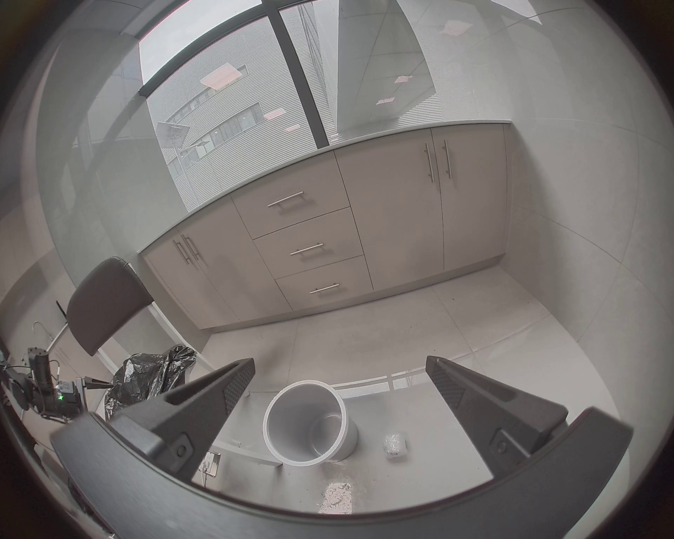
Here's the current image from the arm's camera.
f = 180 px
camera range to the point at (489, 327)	0.629 meters
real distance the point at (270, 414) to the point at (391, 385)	0.438 meters
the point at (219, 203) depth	0.660 meters
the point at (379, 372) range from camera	0.660 meters
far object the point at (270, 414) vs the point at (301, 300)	The point at (301, 300)
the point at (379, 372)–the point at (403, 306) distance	0.379 meters
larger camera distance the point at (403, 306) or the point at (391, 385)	The point at (403, 306)
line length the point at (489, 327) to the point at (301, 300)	0.915 meters
